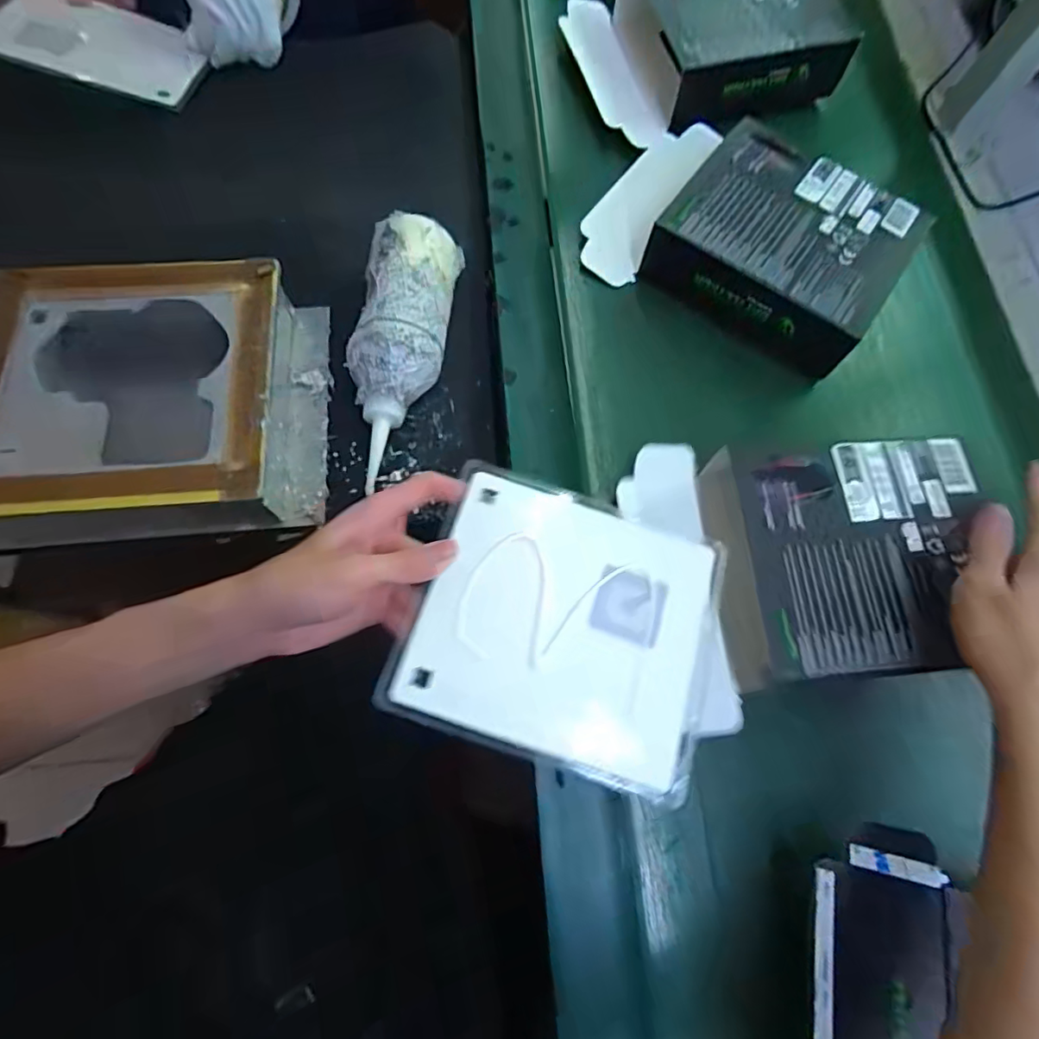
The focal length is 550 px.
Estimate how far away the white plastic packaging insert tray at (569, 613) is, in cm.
32.0
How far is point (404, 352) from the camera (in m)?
0.401
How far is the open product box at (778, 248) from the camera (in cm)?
47.0
